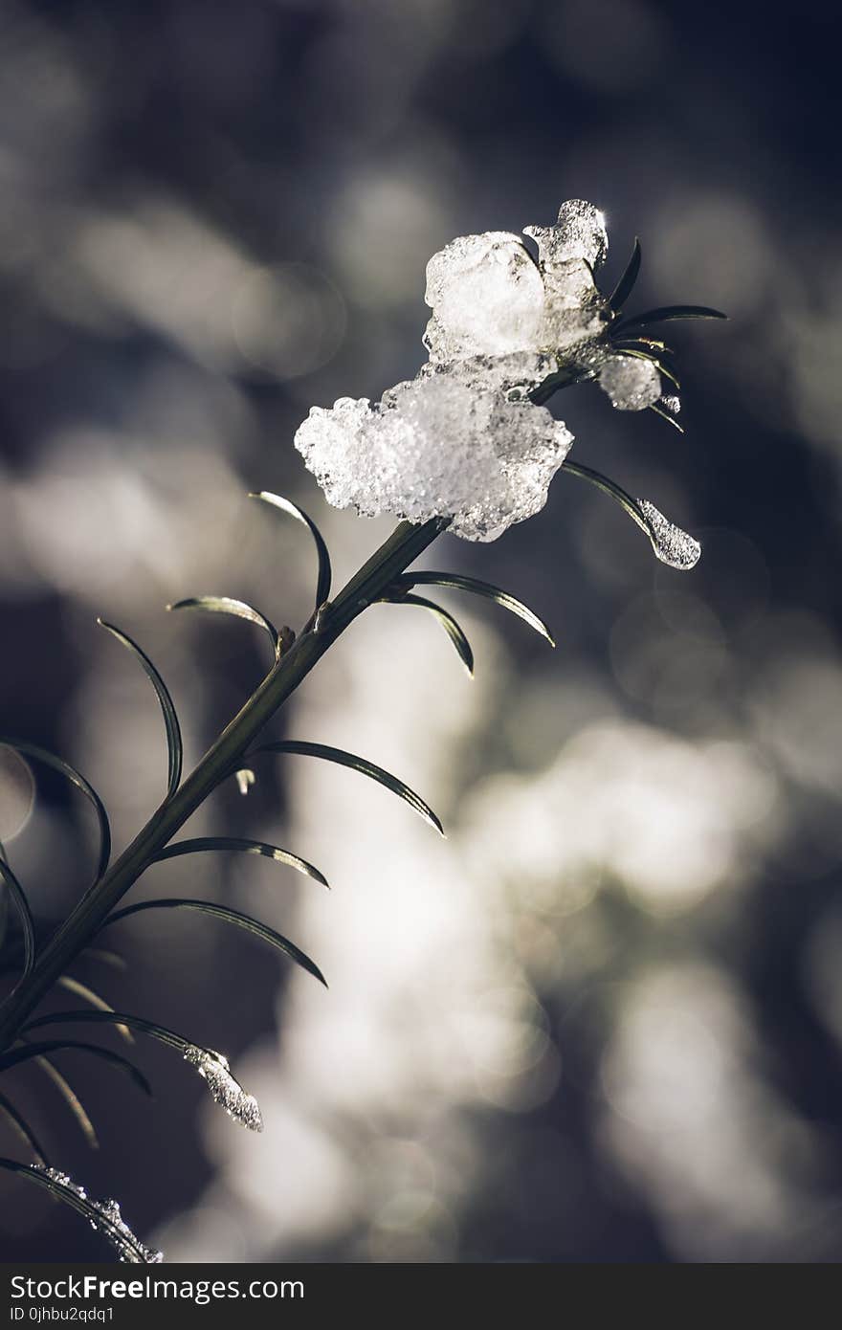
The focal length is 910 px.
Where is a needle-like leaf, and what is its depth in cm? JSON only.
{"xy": [225, 918], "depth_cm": 9.1}
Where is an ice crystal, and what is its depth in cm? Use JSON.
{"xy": [487, 387], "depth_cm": 8.1}
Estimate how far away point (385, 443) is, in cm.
8.4
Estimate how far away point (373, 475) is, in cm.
8.4
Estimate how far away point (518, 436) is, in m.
0.08
